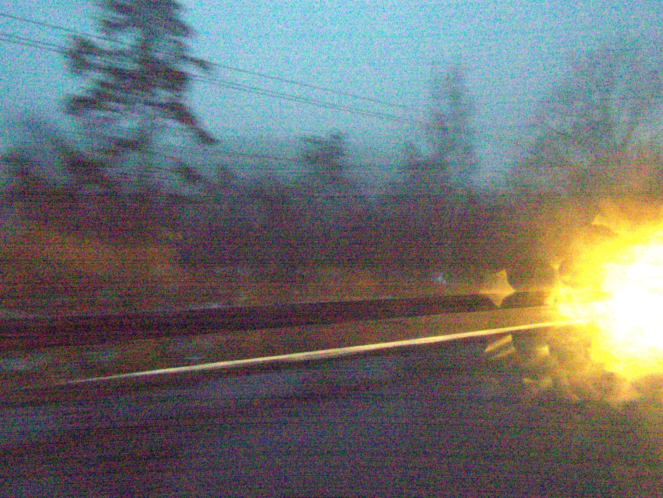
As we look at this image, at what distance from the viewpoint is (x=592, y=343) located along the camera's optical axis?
273 inches

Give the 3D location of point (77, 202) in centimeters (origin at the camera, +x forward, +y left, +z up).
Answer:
(2809, 1758, 308)

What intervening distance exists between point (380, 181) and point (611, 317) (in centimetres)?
4162

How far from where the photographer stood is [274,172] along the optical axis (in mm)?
34421

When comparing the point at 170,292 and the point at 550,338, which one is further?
the point at 170,292

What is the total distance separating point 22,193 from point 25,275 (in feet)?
36.0

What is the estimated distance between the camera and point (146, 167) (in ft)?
95.7

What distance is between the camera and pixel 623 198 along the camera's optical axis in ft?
138

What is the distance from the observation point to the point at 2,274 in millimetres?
14682

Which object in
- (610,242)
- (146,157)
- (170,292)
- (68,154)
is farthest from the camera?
(610,242)

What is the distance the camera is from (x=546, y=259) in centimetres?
4033

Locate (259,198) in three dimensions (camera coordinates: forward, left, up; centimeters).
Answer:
(3408, 602, 400)

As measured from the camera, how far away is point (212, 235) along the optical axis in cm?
5264

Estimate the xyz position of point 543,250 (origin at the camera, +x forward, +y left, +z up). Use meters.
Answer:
(40.58, -21.01, -0.11)

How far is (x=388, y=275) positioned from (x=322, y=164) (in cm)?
1062

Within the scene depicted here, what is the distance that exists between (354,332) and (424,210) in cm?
1758

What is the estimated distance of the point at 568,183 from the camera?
1807cm

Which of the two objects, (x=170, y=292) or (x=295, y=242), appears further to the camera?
(x=295, y=242)

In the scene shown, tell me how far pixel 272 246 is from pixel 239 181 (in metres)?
22.7

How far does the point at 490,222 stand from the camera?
36258 millimetres

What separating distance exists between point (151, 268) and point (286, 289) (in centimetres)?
736

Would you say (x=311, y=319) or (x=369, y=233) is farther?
(x=369, y=233)

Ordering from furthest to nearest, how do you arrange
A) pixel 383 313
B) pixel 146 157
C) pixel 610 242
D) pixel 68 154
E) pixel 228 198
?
pixel 228 198 > pixel 610 242 > pixel 146 157 > pixel 68 154 > pixel 383 313
